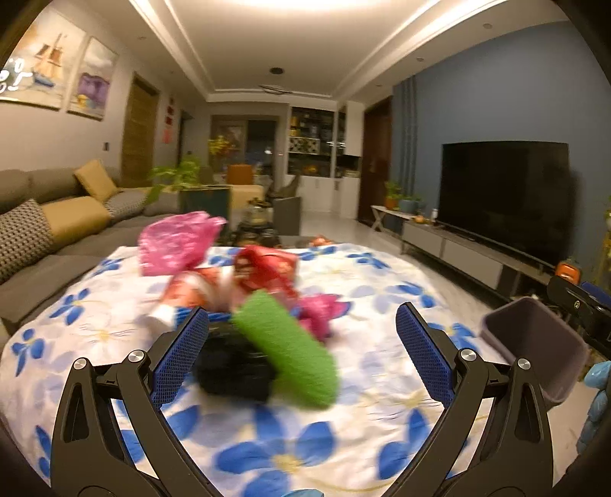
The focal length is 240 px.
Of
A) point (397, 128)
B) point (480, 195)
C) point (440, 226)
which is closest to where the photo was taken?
point (480, 195)

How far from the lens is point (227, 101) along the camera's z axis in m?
4.24

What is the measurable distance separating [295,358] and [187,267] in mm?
182

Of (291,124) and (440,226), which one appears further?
(291,124)

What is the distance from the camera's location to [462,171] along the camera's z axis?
173.9cm

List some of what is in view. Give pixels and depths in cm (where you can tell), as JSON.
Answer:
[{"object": "small pink wrapper", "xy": [325, 310], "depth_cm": 26.7}, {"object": "flower-print tablecloth", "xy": [344, 413], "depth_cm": 16.7}, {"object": "purple bin", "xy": [542, 344]}, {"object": "grey sofa", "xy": [70, 266]}, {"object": "black tray", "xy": [233, 371], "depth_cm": 16.6}, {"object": "green foam sleeve", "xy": [290, 344], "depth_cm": 19.3}]

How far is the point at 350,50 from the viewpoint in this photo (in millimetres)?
2381

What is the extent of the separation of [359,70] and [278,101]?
2.13 meters

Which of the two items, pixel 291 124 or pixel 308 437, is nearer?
pixel 308 437

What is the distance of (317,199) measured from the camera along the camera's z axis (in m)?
5.21

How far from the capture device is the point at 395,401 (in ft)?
0.56

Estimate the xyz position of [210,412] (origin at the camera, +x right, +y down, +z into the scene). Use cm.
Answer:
(-8.3, 14.9, 15.4)

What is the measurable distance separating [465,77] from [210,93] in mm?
4755

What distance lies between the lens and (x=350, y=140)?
14.367 feet

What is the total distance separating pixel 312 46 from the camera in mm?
2368

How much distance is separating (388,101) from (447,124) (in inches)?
64.90

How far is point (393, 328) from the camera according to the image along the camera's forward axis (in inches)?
10.74

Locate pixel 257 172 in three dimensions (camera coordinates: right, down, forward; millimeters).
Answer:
(-737, -1123, 3520)
